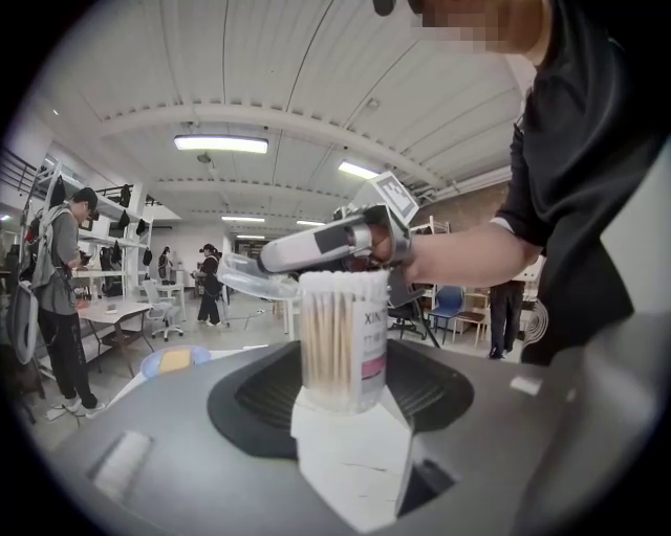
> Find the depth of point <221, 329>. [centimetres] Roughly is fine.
232 centimetres
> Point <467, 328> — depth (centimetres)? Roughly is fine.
215 centimetres
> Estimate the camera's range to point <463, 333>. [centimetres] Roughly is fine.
206 centimetres
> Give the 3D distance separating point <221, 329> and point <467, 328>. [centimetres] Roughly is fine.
428 centimetres
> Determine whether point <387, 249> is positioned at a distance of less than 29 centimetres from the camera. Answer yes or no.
Yes
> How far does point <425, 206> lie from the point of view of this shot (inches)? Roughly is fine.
128 inches
